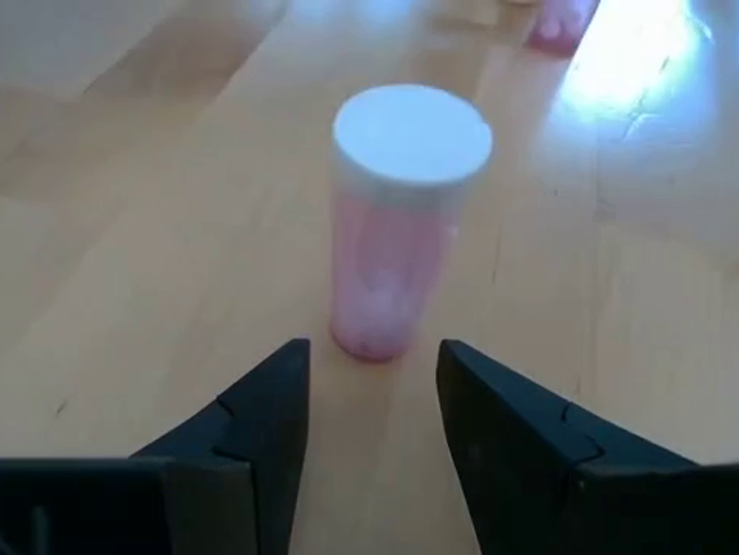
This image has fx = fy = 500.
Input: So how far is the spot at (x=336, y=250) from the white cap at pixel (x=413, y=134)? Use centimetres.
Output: Around 2.9 cm.
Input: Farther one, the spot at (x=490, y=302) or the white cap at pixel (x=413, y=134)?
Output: The spot at (x=490, y=302) is the farther one.
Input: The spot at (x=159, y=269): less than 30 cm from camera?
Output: yes
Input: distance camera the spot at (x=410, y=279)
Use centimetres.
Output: Somewhere near 9.9 cm.
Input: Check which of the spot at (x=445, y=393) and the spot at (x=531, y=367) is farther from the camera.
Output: My answer is the spot at (x=531, y=367).
